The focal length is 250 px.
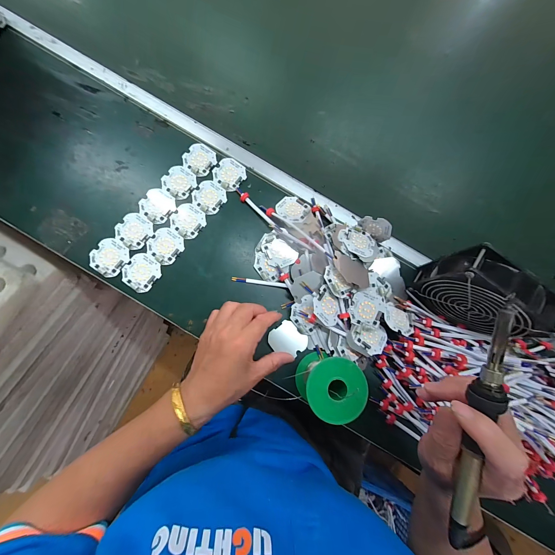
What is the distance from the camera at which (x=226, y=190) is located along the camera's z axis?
0.38 meters

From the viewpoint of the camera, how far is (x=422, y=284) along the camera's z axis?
33.7 centimetres

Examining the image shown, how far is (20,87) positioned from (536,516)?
1000 millimetres

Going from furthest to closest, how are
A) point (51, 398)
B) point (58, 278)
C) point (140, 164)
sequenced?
point (51, 398)
point (58, 278)
point (140, 164)

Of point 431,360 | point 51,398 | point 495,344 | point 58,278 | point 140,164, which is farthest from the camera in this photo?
point 51,398

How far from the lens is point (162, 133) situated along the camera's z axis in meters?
0.39

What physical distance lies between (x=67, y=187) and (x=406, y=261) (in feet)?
1.66

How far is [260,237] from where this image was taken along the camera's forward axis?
361 mm

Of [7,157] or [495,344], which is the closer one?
[495,344]

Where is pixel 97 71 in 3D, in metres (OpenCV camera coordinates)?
(-0.283, -0.323, 0.392)

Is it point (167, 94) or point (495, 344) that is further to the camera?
point (167, 94)

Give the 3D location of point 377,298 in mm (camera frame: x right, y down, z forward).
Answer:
(136, 29, 340)

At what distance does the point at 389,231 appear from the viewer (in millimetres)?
354

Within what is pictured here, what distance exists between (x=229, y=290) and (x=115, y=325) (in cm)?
52.2

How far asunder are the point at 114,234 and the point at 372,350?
38.2 cm

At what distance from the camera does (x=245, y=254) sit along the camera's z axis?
35.7cm

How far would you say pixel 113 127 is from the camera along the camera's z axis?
0.38 metres

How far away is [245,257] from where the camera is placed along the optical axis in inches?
14.00

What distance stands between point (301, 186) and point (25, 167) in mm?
397

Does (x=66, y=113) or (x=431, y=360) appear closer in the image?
(x=431, y=360)

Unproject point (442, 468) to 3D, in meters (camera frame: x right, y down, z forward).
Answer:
(0.135, 0.156, 0.204)

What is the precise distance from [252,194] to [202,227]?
0.304ft

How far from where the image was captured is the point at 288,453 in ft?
1.08
